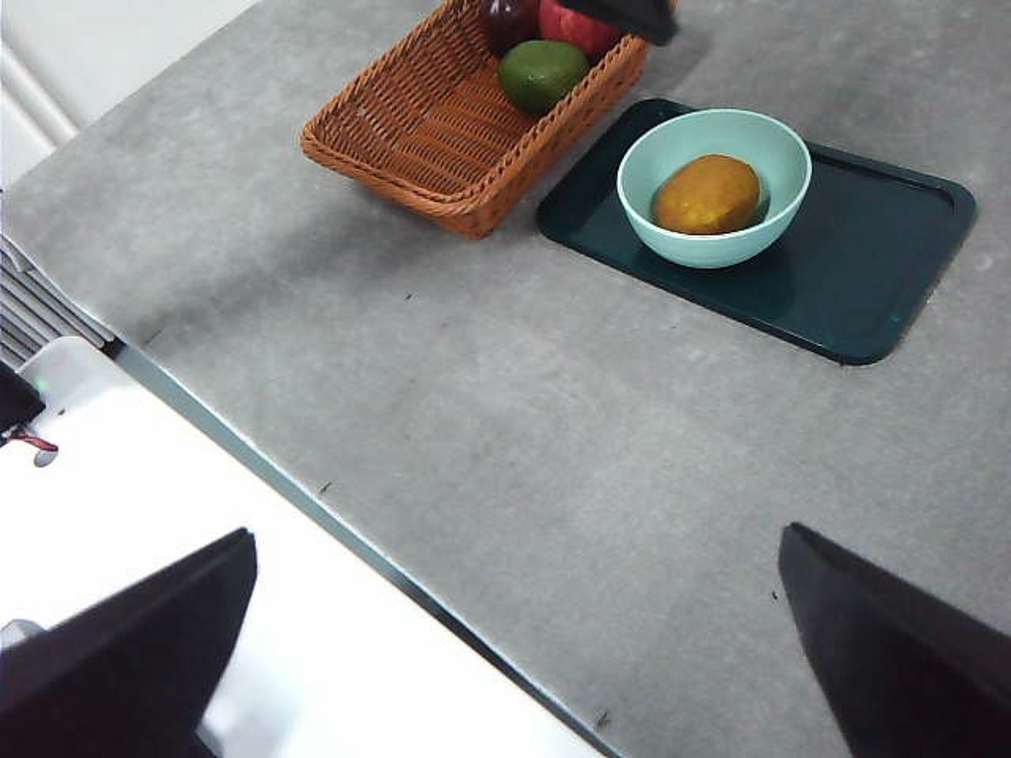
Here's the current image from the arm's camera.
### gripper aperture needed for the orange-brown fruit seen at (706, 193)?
approximately 2.6 inches

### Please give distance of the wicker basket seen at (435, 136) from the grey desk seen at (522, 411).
approximately 11.3 inches

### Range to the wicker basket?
approximately 24.1 inches

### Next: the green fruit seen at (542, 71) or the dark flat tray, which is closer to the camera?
the dark flat tray

